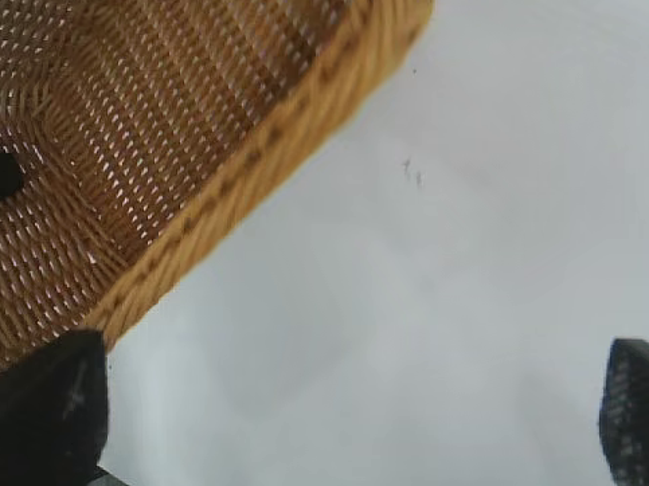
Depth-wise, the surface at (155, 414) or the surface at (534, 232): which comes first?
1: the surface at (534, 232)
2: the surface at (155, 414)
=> 1: the surface at (534, 232)
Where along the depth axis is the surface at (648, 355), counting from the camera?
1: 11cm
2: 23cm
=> 1: 11cm
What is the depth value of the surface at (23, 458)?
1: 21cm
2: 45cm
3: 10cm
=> 3: 10cm
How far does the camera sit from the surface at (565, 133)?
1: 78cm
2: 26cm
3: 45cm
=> 2: 26cm
